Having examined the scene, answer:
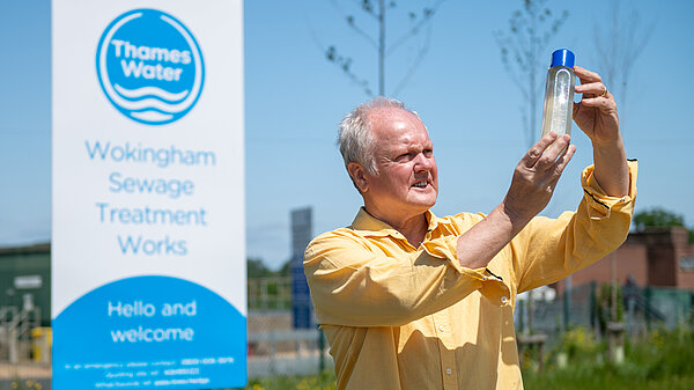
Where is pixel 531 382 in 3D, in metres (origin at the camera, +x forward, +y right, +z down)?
(8.07, 1.99, 2.02)

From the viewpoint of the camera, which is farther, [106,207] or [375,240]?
[106,207]

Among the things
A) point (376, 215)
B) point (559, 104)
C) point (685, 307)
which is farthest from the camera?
point (685, 307)

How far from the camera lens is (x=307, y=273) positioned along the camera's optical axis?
2.30 meters

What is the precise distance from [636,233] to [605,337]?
72.0 ft

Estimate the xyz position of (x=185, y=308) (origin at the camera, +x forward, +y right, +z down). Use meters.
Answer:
(3.89, -0.84, 0.59)

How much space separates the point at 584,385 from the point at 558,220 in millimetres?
5997

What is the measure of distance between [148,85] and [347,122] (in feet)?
5.52

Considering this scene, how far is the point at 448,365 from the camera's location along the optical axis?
88.5 inches

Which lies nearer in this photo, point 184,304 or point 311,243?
point 311,243

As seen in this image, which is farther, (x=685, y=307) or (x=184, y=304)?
(x=685, y=307)

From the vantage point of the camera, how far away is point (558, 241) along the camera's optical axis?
2.46 m

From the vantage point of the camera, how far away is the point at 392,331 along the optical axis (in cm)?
226

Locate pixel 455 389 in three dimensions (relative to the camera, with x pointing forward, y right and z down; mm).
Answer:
(2230, 322, 579)

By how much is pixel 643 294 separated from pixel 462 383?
67.8 ft

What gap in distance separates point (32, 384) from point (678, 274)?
100 ft

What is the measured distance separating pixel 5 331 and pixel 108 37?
47.2ft

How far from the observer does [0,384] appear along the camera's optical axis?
9602 mm

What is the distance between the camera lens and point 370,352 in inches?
87.3

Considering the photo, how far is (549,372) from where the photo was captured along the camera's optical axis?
9359mm

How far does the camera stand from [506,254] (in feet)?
8.03

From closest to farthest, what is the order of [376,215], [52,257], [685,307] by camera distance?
[376,215] → [52,257] → [685,307]

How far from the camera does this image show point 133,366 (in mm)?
3725
